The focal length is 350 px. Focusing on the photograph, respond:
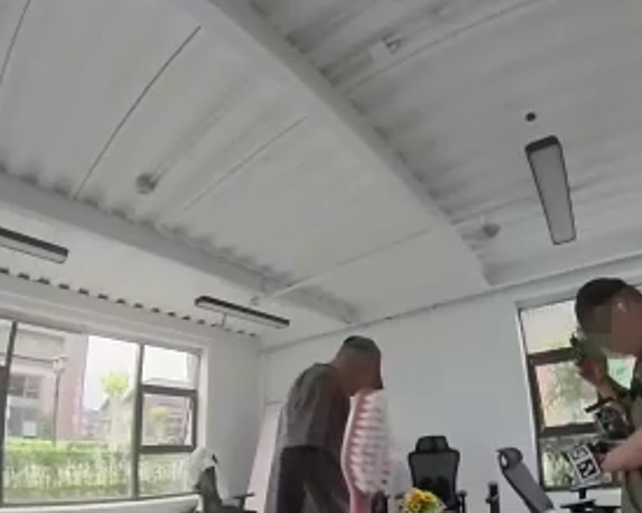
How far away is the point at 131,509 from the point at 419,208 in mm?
4156

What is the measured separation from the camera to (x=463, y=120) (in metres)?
1.874

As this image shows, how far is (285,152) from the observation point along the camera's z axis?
211.2 cm

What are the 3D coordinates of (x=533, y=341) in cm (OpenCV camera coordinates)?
(219.3, 79.4, 314.7)

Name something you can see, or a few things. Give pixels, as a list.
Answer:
- pink toothbrush [363, 465]

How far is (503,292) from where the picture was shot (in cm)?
346.0

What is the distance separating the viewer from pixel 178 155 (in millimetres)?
2079

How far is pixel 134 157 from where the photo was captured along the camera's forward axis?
6.751ft

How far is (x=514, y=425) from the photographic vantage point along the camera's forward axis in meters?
2.802

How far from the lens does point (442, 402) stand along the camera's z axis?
10.934ft

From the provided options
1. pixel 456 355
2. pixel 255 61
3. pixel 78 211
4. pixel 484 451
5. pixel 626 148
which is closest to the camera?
pixel 255 61

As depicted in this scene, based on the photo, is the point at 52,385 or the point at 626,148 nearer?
the point at 626,148

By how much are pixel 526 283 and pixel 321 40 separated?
10.050 feet

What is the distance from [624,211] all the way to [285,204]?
9.009ft

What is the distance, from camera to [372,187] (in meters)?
2.387

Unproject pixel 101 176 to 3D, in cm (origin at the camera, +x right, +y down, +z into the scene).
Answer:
(-138.3, -56.1, 215.5)

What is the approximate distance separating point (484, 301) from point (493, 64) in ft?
8.618

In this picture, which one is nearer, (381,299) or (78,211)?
(78,211)
